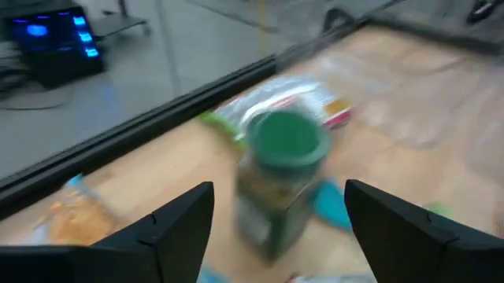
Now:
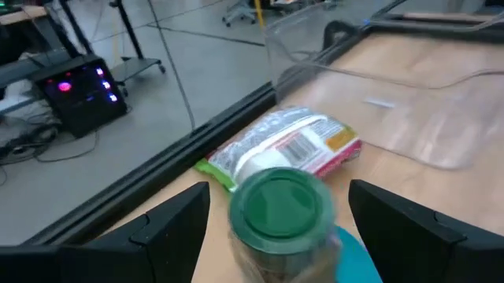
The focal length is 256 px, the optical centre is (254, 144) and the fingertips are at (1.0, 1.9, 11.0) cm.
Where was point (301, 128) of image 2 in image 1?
[302, 93]
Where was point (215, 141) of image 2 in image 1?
[217, 97]
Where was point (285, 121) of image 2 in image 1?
[287, 86]
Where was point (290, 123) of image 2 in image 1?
[292, 88]
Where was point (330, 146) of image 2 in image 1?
[326, 111]
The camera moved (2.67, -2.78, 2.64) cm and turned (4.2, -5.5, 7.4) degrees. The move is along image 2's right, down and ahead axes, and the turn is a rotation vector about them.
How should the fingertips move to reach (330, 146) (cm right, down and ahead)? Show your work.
Match in image 1: (326, 111)
Lens distortion: small
Without the rotation = (326, 111) rotated by (-4.2, 5.5, -7.4) degrees = (349, 118)
Parallax in y = 118 - 146 = -28 px
Pixels from centre = 118 - 144 = -26 px
Depth = (focal length * move down - pixels from centre * move ahead) / parallax = (256 * (-2.78) - (-26) * 2.64) / (-28) = (-711.68 - (-68.64)) / (-28) = -643.04 / (-28) = 23.0 cm
Right of the camera = (x - centre x) * depth / focal length = (330 - 254) * 23.0 / 256 = 6.8 cm
Down from the camera = (y - centre y) * depth / focal length = (146 - 144) * 23.0 / 256 = 0.2 cm
From the fingertips = (right, down, depth) - fingertips = (6.8, 0.2, 23.0) - (1.0, 1.9, 11.0) = (5.8, -1.7, 12.0) cm
If I closed now, would that point be between the fingertips? no
